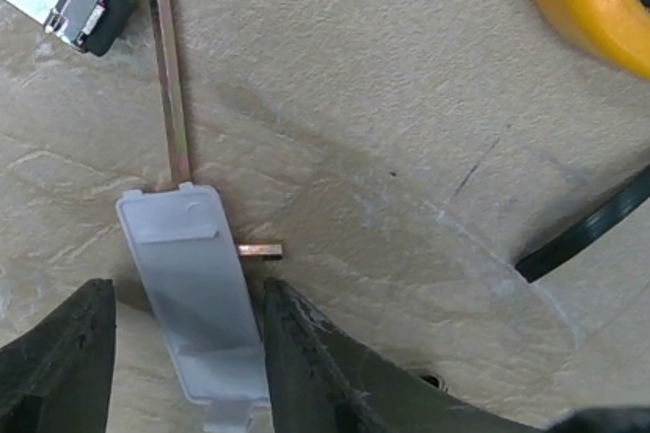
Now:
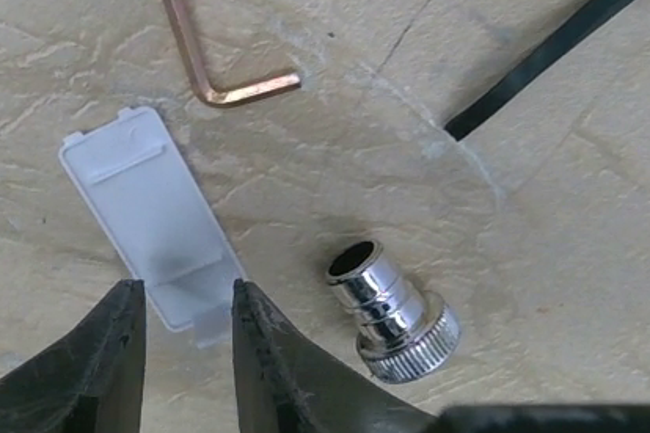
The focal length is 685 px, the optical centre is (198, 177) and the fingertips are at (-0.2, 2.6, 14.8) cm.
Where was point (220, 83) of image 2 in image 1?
[280, 218]
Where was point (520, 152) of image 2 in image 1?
[601, 293]
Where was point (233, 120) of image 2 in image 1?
[293, 252]
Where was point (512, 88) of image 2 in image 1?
[592, 231]
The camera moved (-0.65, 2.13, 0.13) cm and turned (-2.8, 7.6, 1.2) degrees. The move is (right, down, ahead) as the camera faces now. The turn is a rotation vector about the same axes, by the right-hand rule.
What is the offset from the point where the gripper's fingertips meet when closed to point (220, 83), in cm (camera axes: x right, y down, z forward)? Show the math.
In image 1: (280, 218)
Lens distortion: small
Without the rotation = (280, 218) rotated by (2.8, -7.6, -1.2) degrees = (189, 183)
Shift in y = 183 - 83 = 100 px
Pixels from centre = 183 - 177 = 6 px
Depth = (focal length × move down - pixels from centre × move ahead) / shift = (685 × 2.13 - 6 × 0.13) / 100 = (1459.05 - 0.78) / 100 = 1458.27 / 100 = 14.6 cm
Right of the camera = (x - centre x) × depth / focal length = (220 - 198) × 14.6 / 685 = 0.5 cm
Down from the camera = (y - centre y) × depth / focal length = (83 - 177) × 14.6 / 685 = -2.0 cm
From the fingertips = (right, down, depth) - fingertips = (0.5, -2.0, 14.6) - (-0.2, 2.6, 14.8) = (0.7, -4.6, -0.2) cm
If I closed now, would that point be between the fingertips? no
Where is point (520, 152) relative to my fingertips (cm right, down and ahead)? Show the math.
In image 1: (601, 293)
Lens distortion: small
Without the rotation = (601, 293) rotated by (2.8, -7.6, -1.2) degrees = (487, 246)
Shift in y = 246 - 152 = 94 px
Pixels from centre = 246 - 177 = 69 px
Depth = (focal length × move down - pixels from centre × move ahead) / shift = (685 × 2.13 - 69 × 0.13) / 94 = (1459.05 - 8.97) / 94 = 1450.08 / 94 = 15.4 cm
Right of the camera = (x - centre x) × depth / focal length = (520 - 198) × 15.4 / 685 = 7.2 cm
Down from the camera = (y - centre y) × depth / focal length = (152 - 177) × 15.4 / 685 = -0.6 cm
From the fingertips = (right, down, depth) - fingertips = (7.2, -0.6, 15.4) - (-0.2, 2.6, 14.8) = (7.4, -3.2, 0.6) cm
If I closed now, would that point be between the fingertips? no
